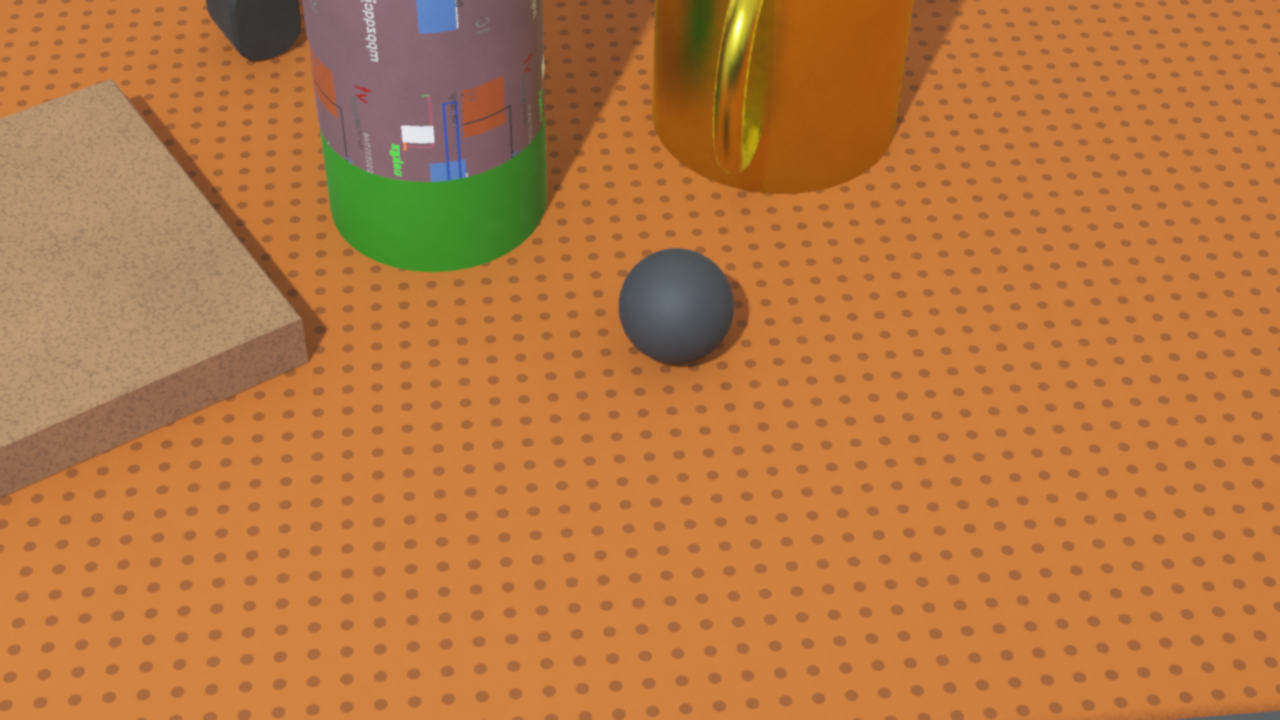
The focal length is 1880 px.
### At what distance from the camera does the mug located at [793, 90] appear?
roughly 63.6 cm

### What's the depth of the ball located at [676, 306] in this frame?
roughly 58.2 cm

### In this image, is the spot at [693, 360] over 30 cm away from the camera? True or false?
true

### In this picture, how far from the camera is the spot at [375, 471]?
roughly 57.5 cm

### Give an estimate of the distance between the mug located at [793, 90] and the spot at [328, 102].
roughly 15.5 cm

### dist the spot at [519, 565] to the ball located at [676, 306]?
roughly 9.5 cm

